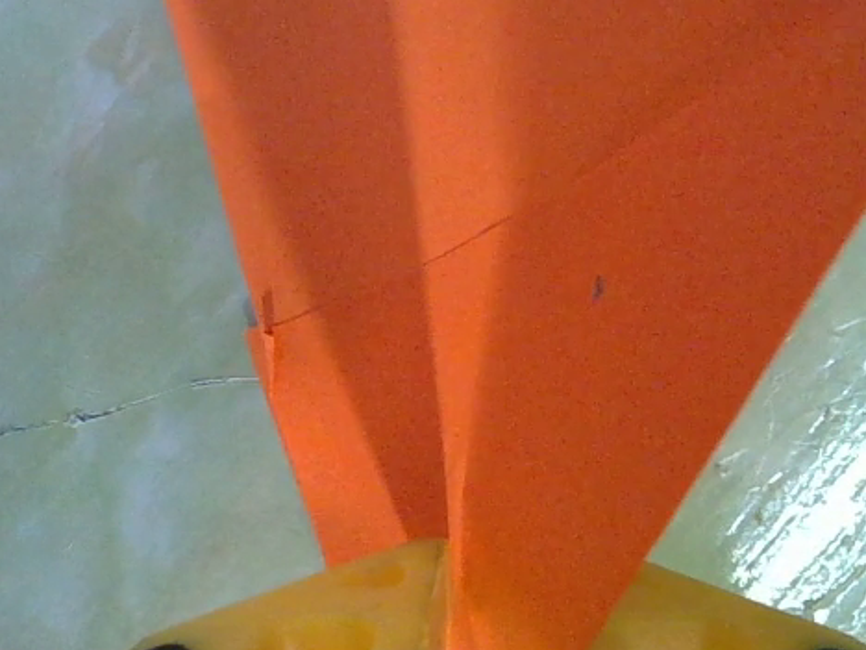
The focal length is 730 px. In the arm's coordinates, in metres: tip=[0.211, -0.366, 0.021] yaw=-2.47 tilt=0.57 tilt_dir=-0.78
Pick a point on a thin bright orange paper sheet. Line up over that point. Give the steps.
Thin bright orange paper sheet: pixel (556, 126)
Spot straight below the gripper: (497, 530)
Offset right in the picture ≈ 0.008 m
Offset up in the picture ≈ 0.054 m
Picture right, in the arm's axes = (cos(yaw), sin(yaw)) = (cos(-2.47), sin(-2.47)) = (-0.783, -0.622)
Picture up, in the arm's axes = (-sin(yaw), cos(yaw)) = (0.622, -0.783)
Move = offset right × picture right + offset up × picture up = 0.008 × (-0.783, -0.622) + 0.054 × (0.622, -0.783) = (0.027, -0.047) m
New position = tip + move = (0.211, -0.366) + (0.027, -0.047) = (0.238, -0.413) m
Length of the move = √(0.027² + (-0.047)²) = 0.054 m
Lined up already (within 0.02 m)? 0.054 ≥ 0.02, so no
